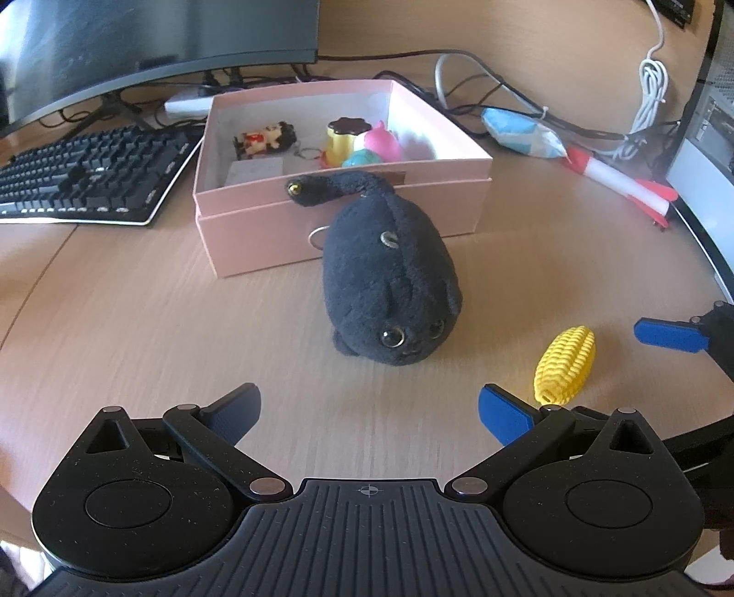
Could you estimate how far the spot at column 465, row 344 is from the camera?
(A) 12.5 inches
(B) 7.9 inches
(B) 7.9 inches
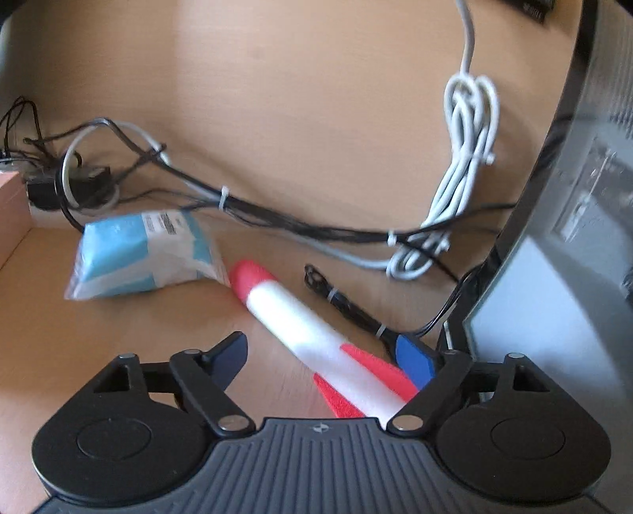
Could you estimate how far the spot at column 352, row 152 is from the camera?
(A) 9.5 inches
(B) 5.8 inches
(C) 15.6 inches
(A) 9.5 inches
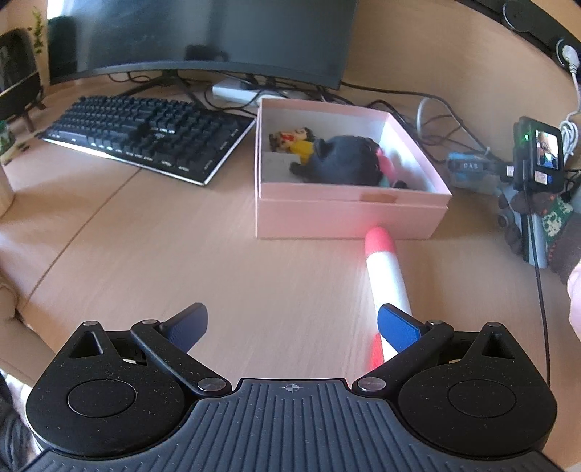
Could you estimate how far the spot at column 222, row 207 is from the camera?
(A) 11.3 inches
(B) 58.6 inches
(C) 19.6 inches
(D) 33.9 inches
(A) 11.3 inches
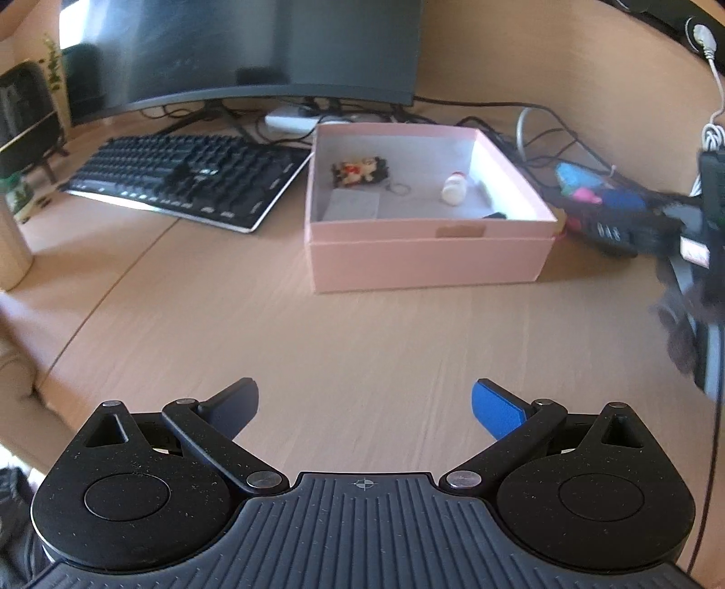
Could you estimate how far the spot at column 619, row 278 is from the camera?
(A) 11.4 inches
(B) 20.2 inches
(A) 11.4 inches
